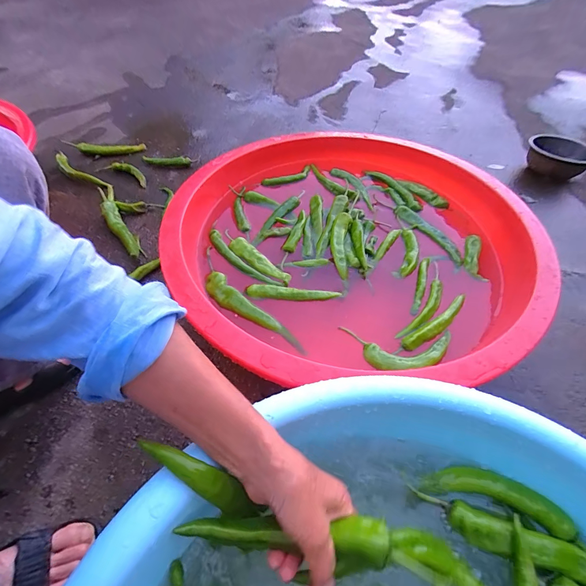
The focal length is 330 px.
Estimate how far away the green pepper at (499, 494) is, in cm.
34.2
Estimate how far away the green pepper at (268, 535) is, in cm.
28.0
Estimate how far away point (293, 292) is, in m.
0.583
